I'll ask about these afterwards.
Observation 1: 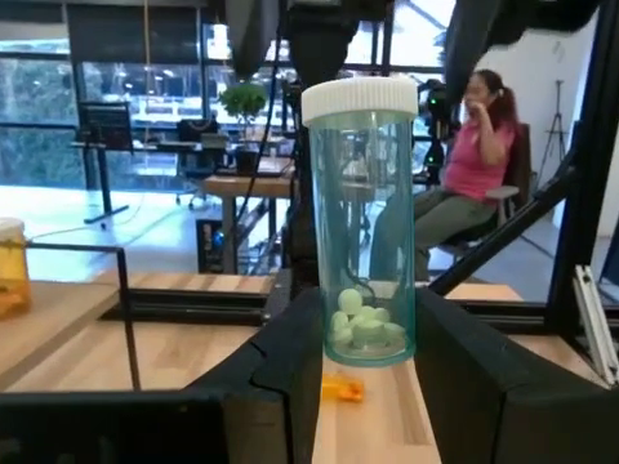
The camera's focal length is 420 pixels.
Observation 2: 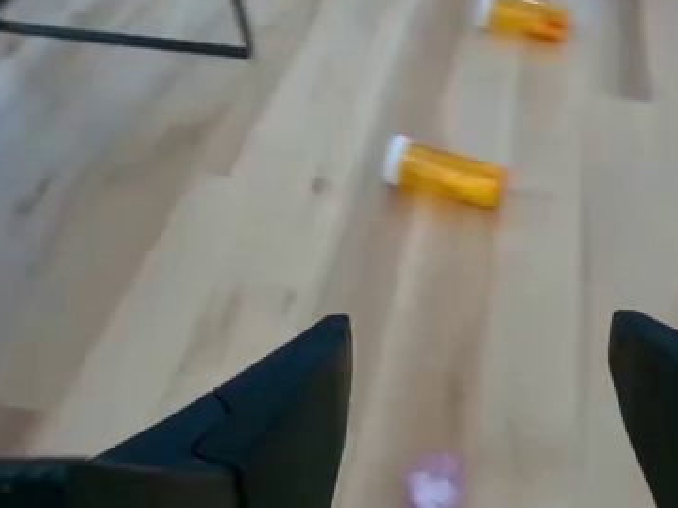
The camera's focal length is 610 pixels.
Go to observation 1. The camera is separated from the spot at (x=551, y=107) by 439.6 cm.
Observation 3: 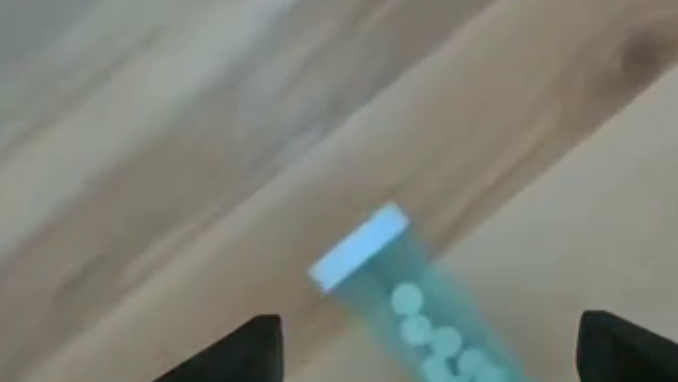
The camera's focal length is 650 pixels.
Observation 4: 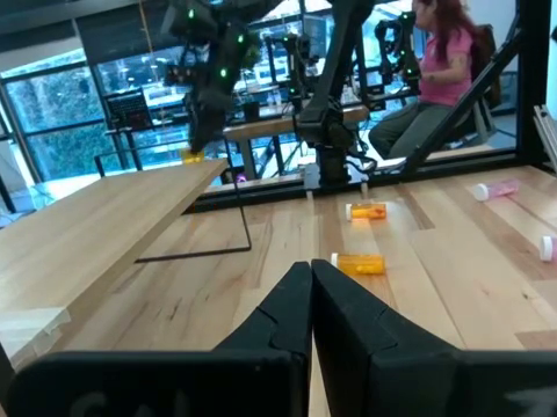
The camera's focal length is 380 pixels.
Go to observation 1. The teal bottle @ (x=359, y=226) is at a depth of 9.9 cm.
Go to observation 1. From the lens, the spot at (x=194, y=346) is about 54.7 cm away.
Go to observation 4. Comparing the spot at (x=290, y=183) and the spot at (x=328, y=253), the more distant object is the spot at (x=290, y=183).
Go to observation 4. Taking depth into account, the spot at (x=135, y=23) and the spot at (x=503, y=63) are 448.7 cm apart.
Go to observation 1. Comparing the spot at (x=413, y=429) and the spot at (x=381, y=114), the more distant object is the spot at (x=413, y=429).
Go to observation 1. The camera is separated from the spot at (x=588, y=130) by 50.6 cm.
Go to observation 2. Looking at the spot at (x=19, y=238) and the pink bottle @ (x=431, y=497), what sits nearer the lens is the pink bottle @ (x=431, y=497).
